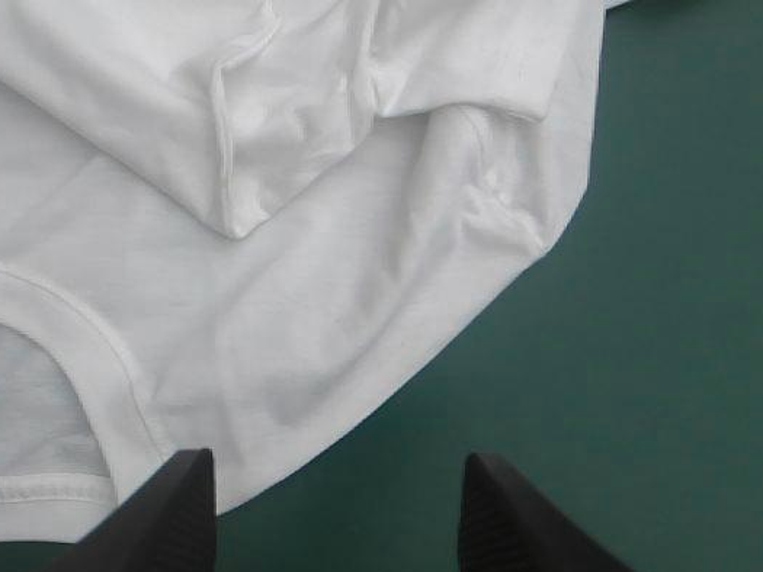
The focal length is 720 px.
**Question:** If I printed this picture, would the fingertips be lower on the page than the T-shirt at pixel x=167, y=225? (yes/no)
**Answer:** yes

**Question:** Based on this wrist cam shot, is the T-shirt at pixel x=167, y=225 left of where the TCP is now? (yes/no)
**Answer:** yes

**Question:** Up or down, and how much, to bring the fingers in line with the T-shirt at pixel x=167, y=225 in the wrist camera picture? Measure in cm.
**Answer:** up by 0.7

